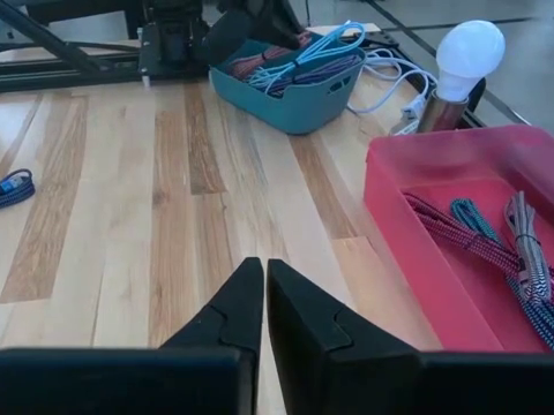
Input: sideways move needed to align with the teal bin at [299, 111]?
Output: 76mm right
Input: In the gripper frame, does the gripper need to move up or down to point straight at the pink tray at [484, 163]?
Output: Down
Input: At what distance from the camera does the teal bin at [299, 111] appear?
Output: 467mm
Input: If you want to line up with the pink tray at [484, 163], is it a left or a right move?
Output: Right
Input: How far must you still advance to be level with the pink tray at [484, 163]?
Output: 312mm
